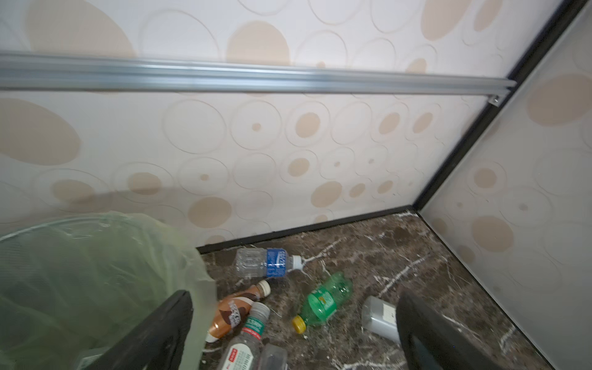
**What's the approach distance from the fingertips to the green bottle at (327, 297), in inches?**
About 9.6 in

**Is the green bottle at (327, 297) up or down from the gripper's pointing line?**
Down

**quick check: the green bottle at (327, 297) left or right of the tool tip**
Right

